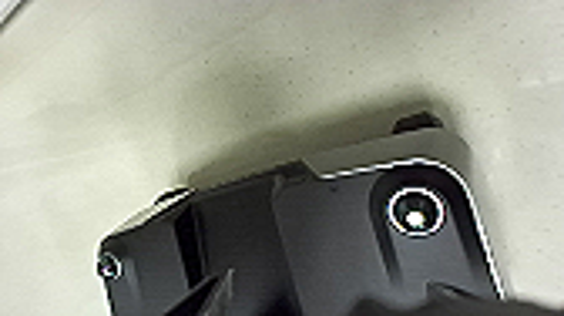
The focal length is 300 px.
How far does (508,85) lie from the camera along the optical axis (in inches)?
19.97

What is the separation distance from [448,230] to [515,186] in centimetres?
30.8

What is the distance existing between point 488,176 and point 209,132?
0.599m

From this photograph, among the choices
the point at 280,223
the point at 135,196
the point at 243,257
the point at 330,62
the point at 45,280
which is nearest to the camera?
the point at 280,223

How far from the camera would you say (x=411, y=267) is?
341mm

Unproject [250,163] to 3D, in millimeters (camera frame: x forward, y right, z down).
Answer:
(733, -75, 13)

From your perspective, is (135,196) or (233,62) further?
(135,196)

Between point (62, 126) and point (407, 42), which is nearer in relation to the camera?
point (407, 42)

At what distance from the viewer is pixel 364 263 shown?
36.3 centimetres

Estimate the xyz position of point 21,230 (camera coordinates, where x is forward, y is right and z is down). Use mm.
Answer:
(1226, -1054, 295)

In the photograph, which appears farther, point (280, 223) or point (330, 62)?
point (330, 62)

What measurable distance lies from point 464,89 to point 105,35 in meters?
0.889

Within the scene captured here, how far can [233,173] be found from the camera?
2.482 feet

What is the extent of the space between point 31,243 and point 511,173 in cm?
159.8

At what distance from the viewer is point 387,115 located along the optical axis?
593mm

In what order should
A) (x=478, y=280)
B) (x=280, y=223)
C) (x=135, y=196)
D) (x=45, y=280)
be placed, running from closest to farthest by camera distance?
(x=478, y=280)
(x=280, y=223)
(x=135, y=196)
(x=45, y=280)

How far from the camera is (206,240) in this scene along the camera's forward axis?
1.716 ft

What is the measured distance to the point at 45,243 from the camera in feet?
3.850

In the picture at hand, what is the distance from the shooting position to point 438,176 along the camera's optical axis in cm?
31.9

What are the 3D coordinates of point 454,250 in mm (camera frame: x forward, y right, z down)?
(321, 184, 99)

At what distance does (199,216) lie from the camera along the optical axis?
532 millimetres

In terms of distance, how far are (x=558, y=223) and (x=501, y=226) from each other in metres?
0.080

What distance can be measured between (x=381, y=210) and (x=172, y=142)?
62.6cm
